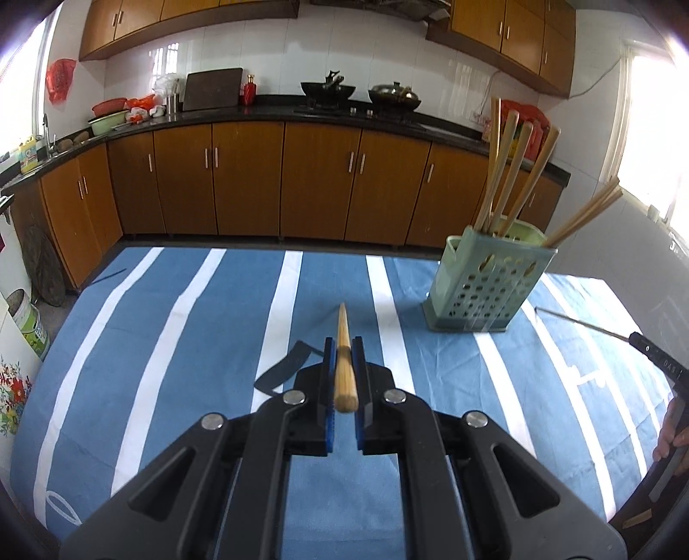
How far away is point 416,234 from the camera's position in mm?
1578

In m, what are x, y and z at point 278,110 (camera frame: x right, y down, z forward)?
(-0.344, -0.900, 1.158)

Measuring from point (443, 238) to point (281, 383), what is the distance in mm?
1579

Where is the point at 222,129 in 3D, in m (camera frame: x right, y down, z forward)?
(-0.602, -0.752, 1.058)

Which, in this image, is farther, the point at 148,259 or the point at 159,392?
the point at 148,259

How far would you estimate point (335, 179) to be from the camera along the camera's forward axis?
51.66 inches

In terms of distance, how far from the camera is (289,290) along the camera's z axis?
34.8cm

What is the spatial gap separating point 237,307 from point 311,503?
0.238 m

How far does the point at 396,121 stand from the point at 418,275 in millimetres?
1237

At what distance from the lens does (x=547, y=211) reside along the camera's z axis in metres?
1.478

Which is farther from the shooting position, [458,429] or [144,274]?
[144,274]

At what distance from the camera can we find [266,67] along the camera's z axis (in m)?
1.264

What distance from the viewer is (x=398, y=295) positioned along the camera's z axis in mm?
366

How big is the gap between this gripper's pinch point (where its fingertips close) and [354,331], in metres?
0.175

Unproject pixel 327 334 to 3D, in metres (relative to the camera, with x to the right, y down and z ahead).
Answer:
(-0.018, 0.061, 0.296)

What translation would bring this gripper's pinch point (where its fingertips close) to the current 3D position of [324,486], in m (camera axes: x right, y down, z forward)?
(-0.016, 0.131, 0.036)

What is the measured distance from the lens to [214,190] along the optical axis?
1261 mm

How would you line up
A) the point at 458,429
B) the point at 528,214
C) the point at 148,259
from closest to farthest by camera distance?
the point at 458,429 < the point at 148,259 < the point at 528,214

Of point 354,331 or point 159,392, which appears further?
point 354,331

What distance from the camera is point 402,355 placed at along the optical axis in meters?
0.284

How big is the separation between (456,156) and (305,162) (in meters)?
0.822

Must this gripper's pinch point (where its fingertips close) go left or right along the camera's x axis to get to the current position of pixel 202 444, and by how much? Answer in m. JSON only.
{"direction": "left", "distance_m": 0.039}

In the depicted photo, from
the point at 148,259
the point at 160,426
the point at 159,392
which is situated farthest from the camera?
the point at 148,259

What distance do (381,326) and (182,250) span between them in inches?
14.00

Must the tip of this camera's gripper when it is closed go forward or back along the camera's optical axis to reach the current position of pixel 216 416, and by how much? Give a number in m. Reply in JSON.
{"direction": "back", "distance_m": 0.064}

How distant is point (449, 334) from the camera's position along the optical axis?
0.315m

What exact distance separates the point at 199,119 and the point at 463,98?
1.766 metres
